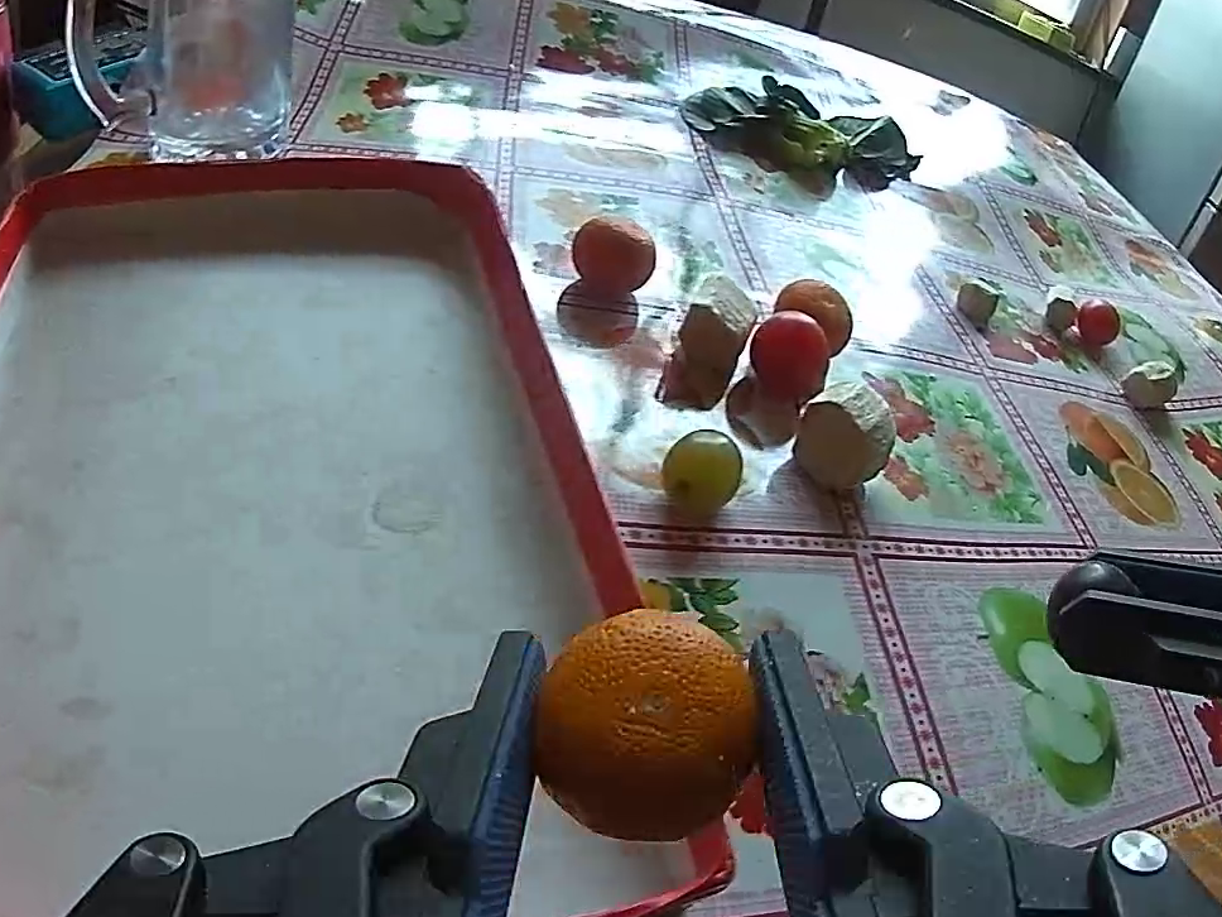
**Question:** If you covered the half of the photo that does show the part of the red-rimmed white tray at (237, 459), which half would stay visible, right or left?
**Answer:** Right

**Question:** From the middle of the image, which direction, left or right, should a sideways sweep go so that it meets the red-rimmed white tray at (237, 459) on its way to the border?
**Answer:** Left

